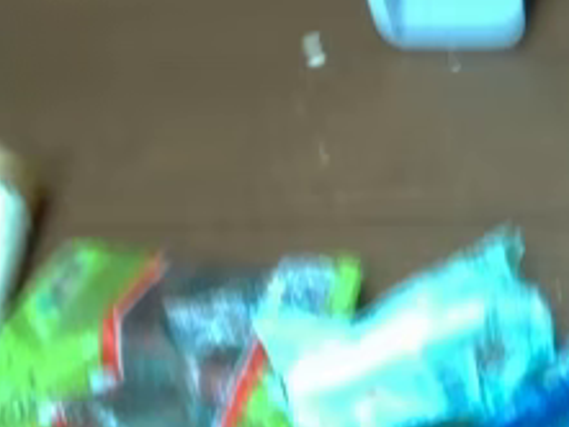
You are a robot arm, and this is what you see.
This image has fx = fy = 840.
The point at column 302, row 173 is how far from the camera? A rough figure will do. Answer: 0.46 m
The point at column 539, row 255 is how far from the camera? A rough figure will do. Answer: 0.37 m
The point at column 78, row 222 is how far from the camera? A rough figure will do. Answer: 0.50 m
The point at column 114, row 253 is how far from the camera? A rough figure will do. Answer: 0.44 m
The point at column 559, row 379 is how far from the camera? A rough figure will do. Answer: 0.29 m
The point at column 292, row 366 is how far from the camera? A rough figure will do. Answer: 0.33 m
